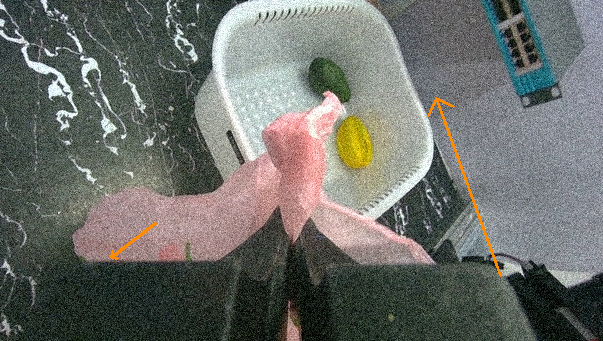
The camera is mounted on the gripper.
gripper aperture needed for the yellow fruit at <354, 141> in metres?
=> 0.063
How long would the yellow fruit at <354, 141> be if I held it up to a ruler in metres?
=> 0.100
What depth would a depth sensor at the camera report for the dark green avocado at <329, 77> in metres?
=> 0.534
